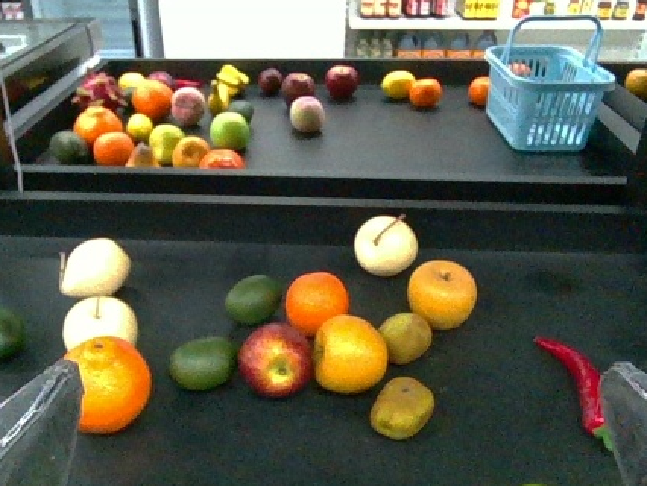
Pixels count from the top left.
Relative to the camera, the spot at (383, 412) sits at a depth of 62 centimetres.
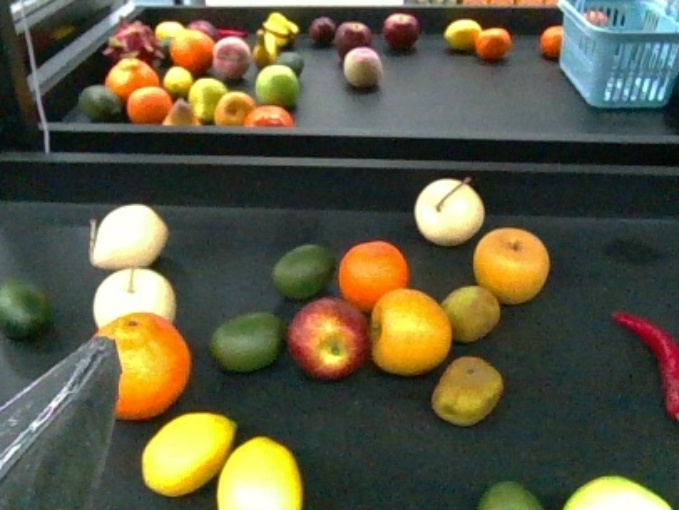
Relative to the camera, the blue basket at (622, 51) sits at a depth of 130 centimetres.
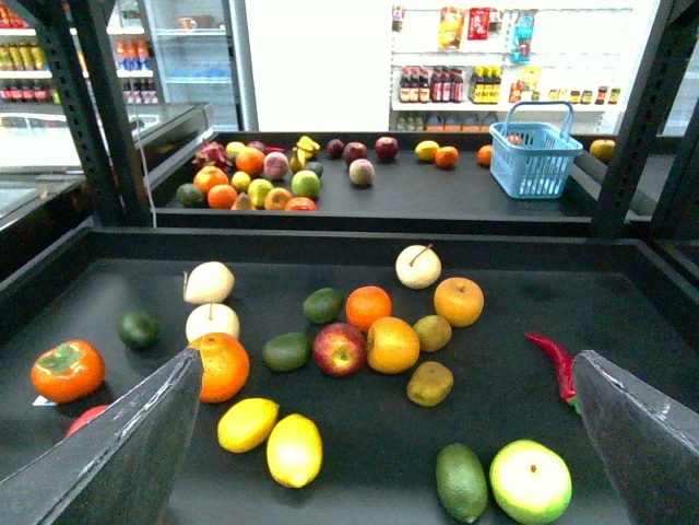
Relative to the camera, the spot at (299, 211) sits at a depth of 107 centimetres.
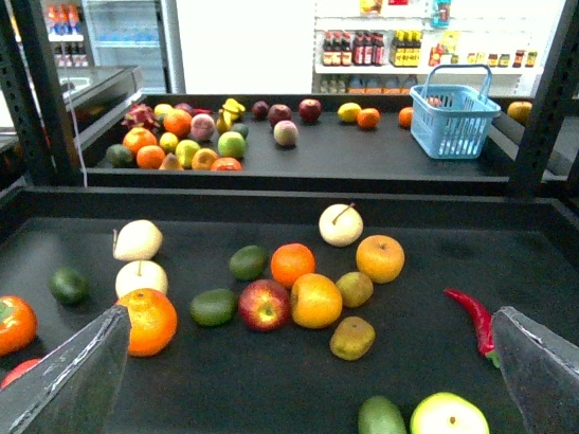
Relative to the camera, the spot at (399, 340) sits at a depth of 66 centimetres.
